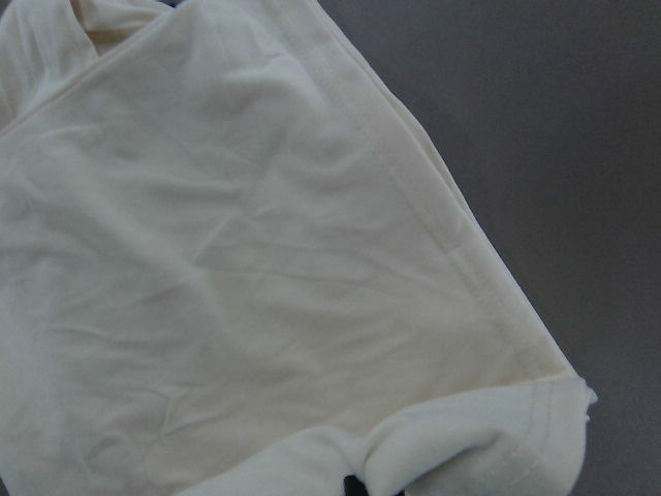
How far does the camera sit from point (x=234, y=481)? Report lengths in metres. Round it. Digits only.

0.19

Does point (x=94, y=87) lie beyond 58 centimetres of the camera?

No

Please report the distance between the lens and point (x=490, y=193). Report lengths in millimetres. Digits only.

242

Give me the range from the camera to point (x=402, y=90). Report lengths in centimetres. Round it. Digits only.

25

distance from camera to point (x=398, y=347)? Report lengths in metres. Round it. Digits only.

0.24

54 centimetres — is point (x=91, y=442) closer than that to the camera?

Yes

